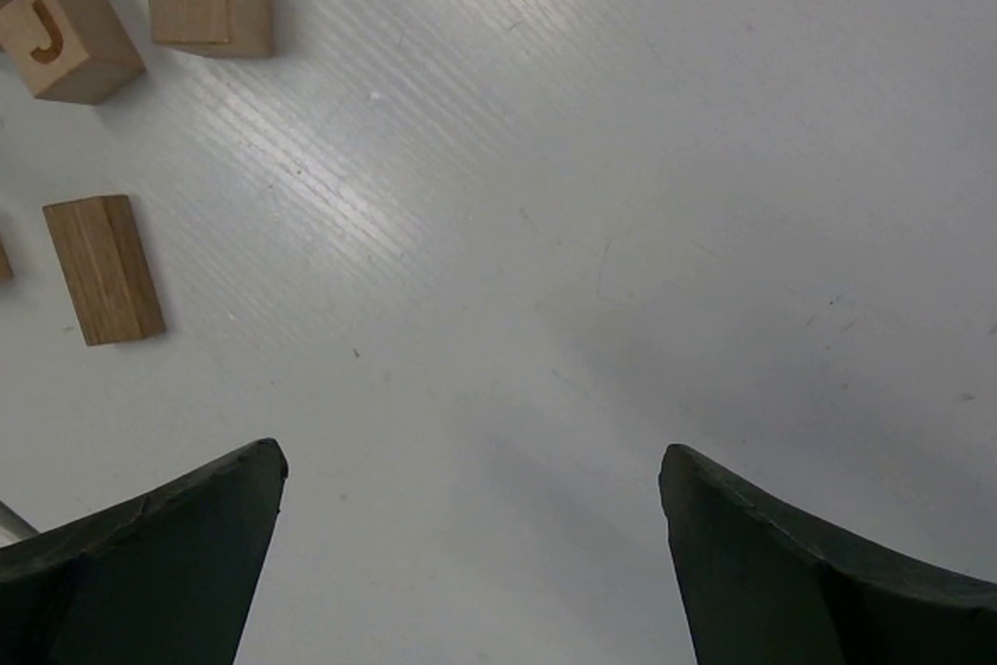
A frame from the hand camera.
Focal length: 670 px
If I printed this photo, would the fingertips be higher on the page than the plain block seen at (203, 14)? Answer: no
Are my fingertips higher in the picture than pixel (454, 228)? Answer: no
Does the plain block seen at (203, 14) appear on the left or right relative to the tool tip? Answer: left
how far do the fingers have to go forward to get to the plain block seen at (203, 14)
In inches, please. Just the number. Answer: 5.9
